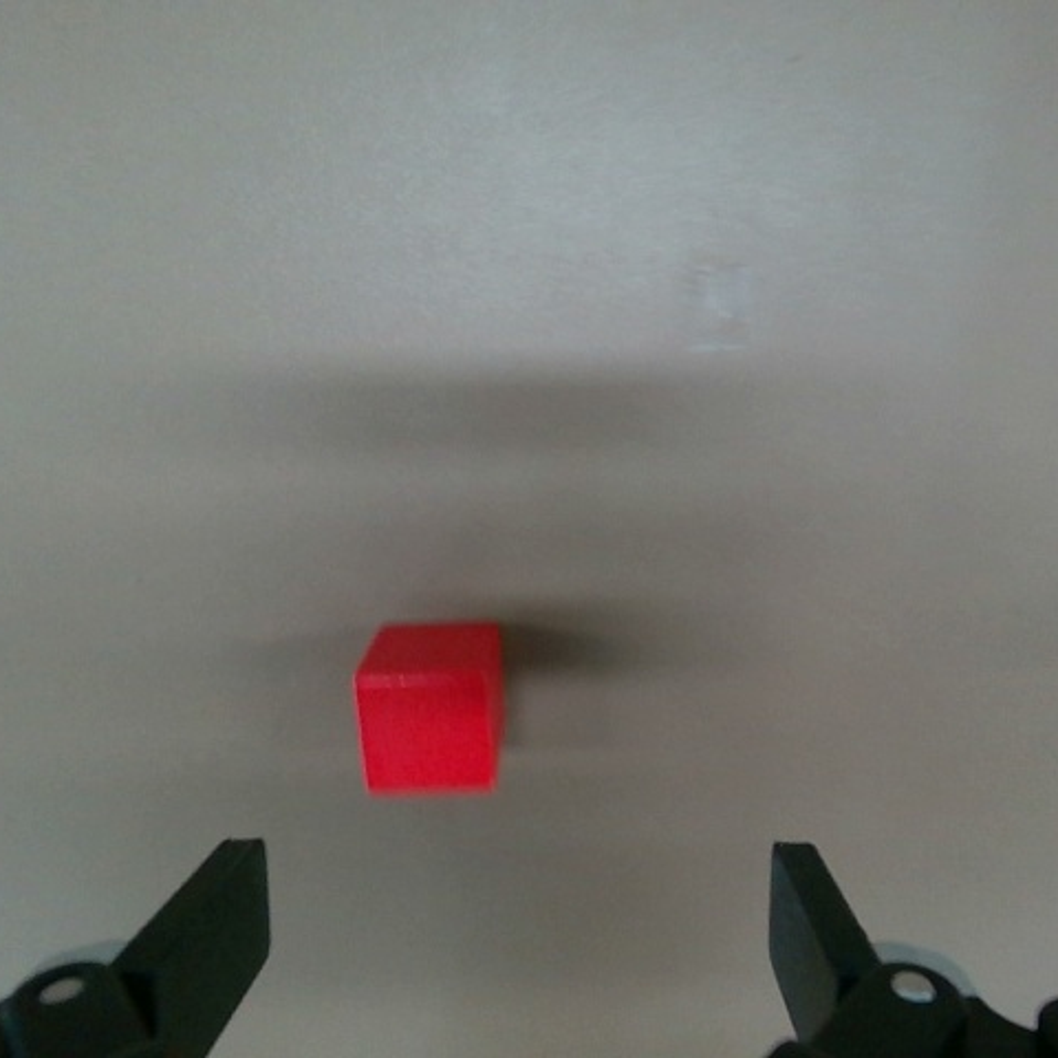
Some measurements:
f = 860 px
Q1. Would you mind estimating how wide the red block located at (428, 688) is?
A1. 53 mm

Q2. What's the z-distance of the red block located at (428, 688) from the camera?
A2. 307 mm

